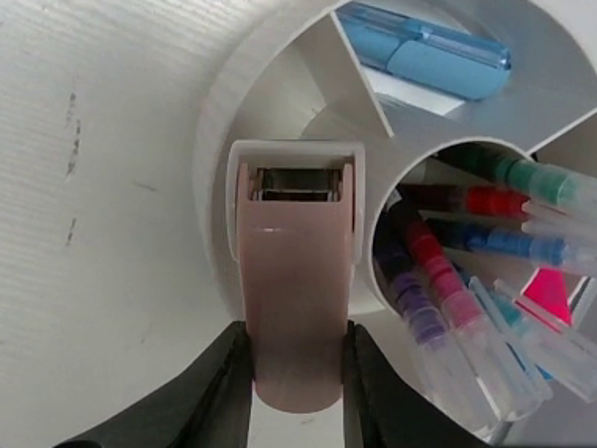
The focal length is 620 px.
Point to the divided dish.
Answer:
[223, 104]

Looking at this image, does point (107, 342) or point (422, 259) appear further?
point (107, 342)

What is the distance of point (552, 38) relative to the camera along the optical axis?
0.670ft

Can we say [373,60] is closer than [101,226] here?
Yes

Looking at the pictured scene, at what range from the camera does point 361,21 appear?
22.8 centimetres

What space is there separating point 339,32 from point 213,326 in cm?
17.4

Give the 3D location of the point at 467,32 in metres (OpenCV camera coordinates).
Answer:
(0.066, -0.075, 0.242)

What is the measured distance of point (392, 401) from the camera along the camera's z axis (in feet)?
0.304

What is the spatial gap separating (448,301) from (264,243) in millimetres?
85

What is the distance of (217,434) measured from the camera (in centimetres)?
9.4

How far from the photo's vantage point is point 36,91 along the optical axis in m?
0.253

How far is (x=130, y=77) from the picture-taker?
0.259 meters

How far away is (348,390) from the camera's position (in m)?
0.115

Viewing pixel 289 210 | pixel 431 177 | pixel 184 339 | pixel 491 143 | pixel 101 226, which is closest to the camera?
pixel 289 210

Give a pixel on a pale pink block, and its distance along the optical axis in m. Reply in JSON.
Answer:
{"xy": [293, 251], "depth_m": 0.121}

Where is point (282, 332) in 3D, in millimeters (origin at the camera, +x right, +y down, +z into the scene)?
(-3, 24, 133)

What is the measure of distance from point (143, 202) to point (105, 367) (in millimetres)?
85

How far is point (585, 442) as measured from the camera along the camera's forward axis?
1.253ft

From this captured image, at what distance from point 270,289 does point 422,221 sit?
98mm
